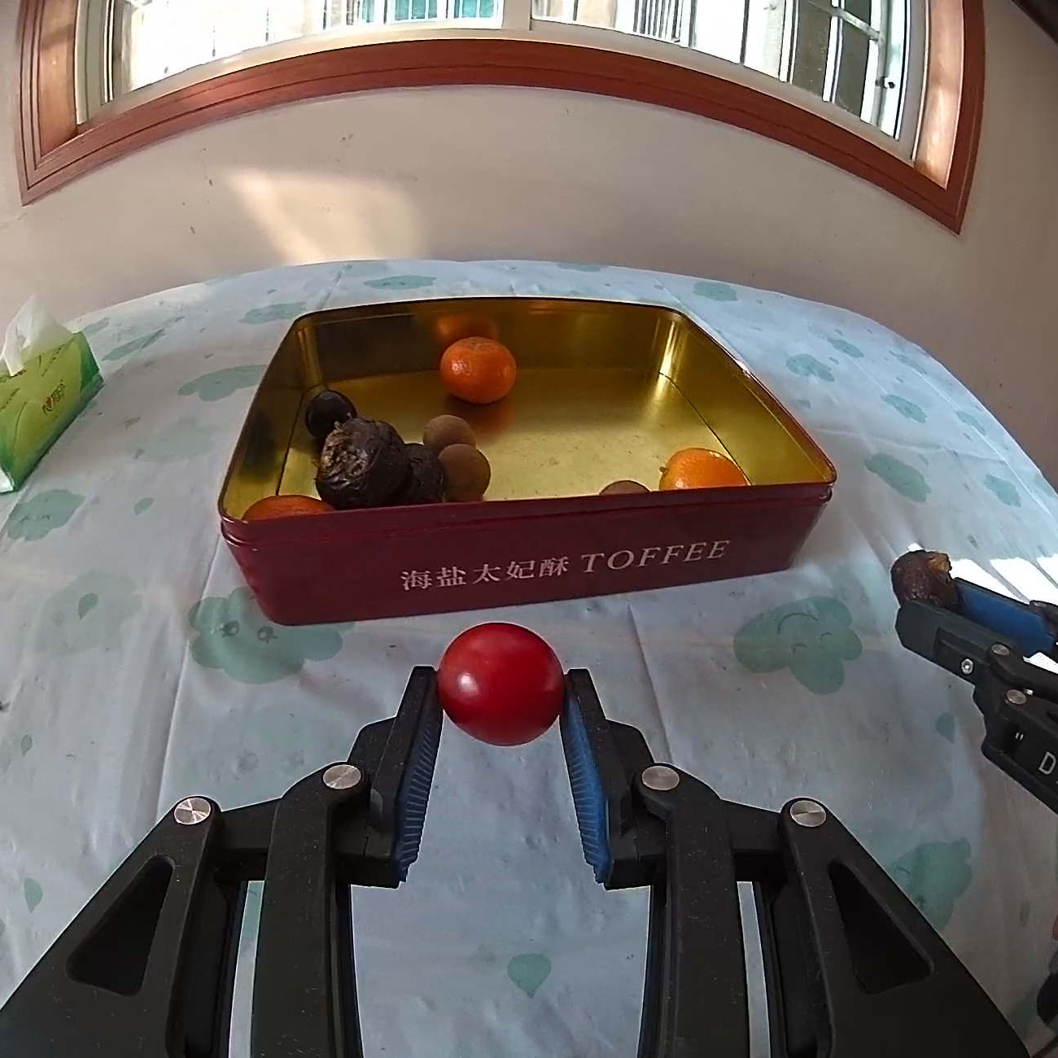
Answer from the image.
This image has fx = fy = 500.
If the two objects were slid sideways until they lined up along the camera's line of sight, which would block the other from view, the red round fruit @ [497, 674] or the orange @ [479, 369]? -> the red round fruit
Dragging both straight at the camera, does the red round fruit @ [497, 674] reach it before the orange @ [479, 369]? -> yes
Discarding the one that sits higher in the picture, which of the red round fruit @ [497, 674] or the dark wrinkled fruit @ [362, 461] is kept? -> the red round fruit
